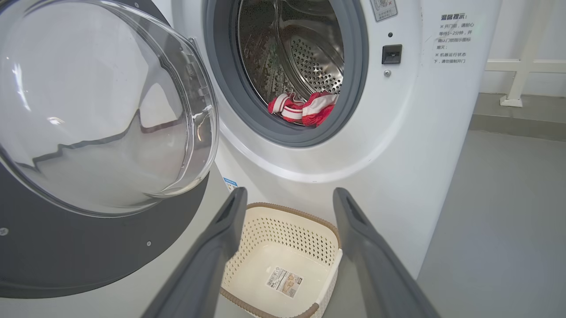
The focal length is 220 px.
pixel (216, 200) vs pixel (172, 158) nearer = Pixel (172, 158).
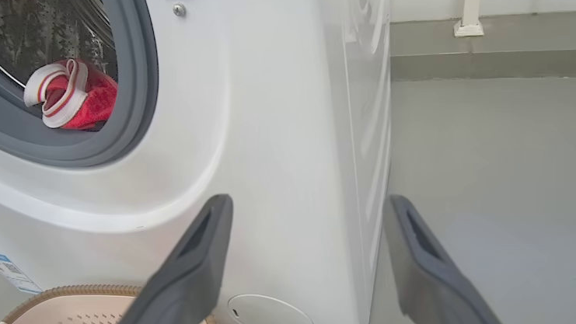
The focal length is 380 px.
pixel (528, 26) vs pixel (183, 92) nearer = Pixel (183, 92).
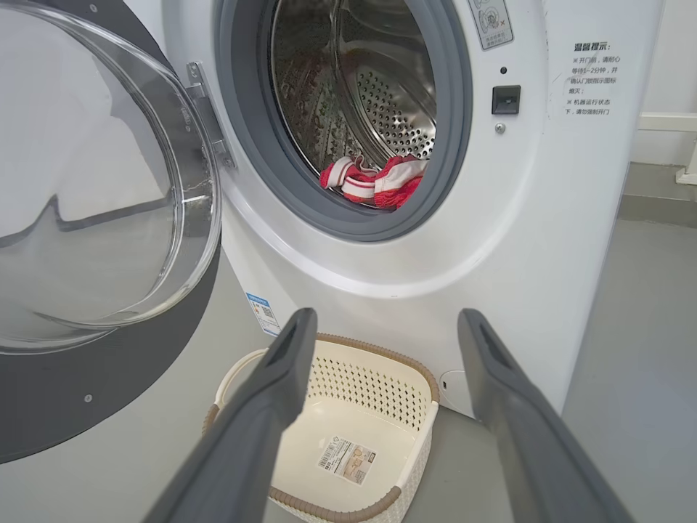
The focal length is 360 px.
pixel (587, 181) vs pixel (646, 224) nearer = Pixel (587, 181).
